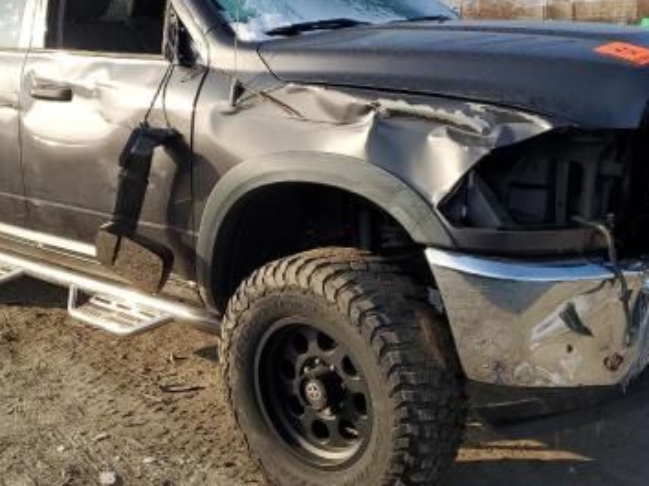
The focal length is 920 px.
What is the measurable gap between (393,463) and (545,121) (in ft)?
3.78

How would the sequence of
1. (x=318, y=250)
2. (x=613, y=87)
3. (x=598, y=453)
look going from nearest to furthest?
(x=613, y=87), (x=318, y=250), (x=598, y=453)

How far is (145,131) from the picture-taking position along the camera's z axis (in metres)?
3.50

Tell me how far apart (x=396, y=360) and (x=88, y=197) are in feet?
5.39

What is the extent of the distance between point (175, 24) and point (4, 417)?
74.2 inches

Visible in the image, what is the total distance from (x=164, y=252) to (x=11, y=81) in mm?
1249

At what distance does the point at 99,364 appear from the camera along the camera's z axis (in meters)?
4.65

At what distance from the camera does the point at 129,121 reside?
363cm

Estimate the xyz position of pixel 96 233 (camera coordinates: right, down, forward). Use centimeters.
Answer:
(-97, -4, 386)

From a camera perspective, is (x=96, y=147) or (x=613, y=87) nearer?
(x=613, y=87)

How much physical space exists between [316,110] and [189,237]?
2.60 ft

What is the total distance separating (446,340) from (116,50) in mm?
1951

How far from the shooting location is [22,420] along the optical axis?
3.99 meters

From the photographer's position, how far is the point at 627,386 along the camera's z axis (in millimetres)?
2928

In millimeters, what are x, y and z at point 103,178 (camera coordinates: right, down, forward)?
(-918, -266, 3767)

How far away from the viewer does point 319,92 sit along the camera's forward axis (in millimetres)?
3090

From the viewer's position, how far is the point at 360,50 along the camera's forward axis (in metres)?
3.16

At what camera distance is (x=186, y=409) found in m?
4.14

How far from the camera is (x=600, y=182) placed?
113 inches

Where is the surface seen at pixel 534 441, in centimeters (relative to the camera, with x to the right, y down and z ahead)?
(86, 81, 393)

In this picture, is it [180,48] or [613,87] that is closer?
[613,87]

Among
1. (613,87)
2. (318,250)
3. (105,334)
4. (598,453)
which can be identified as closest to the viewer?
(613,87)

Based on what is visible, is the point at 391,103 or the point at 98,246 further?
the point at 98,246
